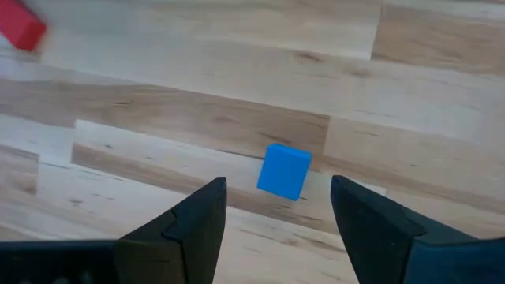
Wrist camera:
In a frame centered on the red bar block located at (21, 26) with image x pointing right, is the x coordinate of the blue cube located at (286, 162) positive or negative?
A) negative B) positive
B) positive
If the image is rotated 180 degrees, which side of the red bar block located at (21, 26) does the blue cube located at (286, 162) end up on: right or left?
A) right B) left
B) left
